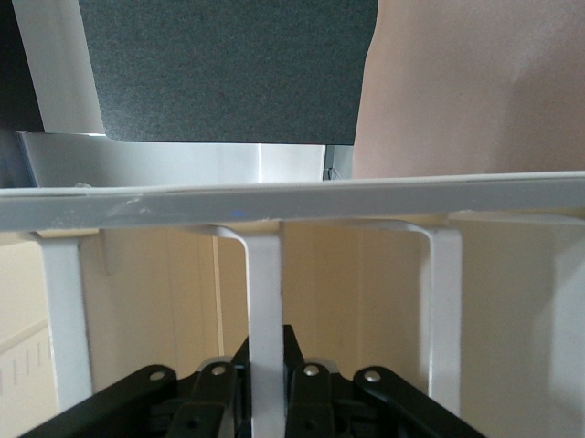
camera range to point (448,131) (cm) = 30.5
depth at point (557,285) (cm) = 16.0
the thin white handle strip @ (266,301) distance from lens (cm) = 11.9
